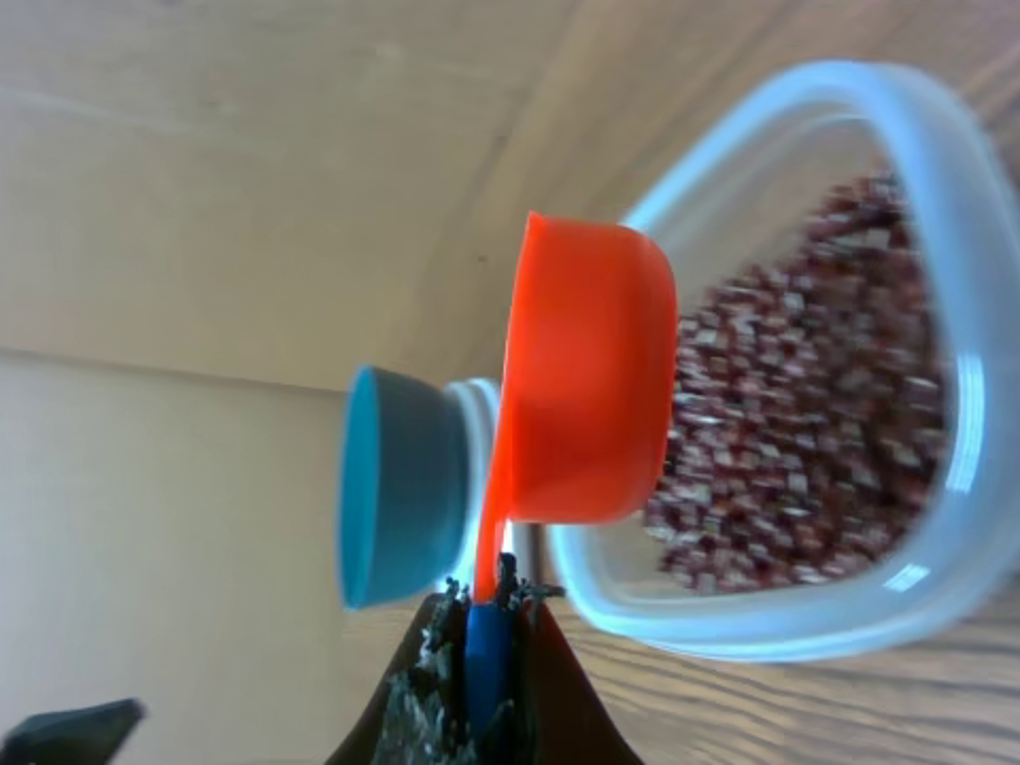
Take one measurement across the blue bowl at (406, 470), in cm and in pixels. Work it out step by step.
Real span ≈ 13.6 cm
Edges: (393, 598), (414, 382)
Span in the image = sqrt((414 - 393)^2 + (598 - 382)^2) = 217 px
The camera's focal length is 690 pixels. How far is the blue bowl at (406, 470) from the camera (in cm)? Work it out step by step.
Depth = focal length * real span / span in the image = 690 * 13.6 / 217 = 43.2 cm
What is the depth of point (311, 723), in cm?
111.4
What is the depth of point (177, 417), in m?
1.110
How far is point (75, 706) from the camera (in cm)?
101.5
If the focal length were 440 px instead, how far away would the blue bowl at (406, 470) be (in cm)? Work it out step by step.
Depth = focal length * real span / span in the image = 440 * 13.6 / 217 = 27.6 cm
